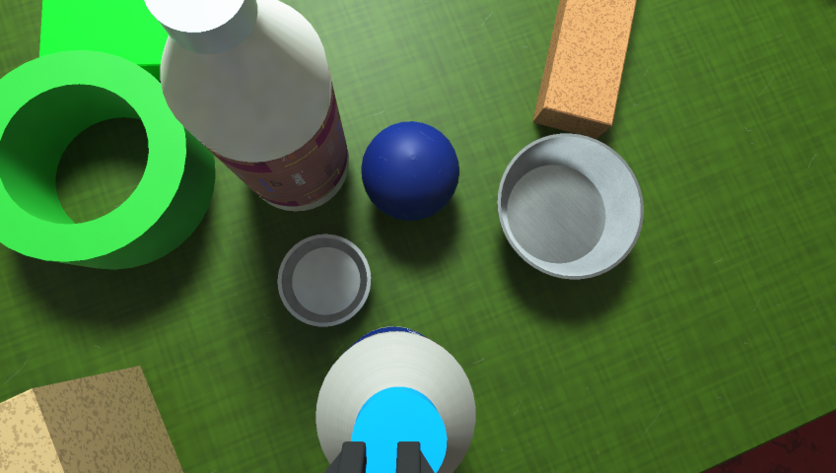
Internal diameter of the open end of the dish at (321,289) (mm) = 50 mm
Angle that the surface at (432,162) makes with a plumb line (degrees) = 67 deg
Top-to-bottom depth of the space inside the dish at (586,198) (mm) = 26 mm
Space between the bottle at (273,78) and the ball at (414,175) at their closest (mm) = 11 mm
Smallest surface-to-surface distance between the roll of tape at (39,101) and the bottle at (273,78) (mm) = 18 mm
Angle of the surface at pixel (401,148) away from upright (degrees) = 74 deg
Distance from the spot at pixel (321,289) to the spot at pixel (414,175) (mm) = 94 mm
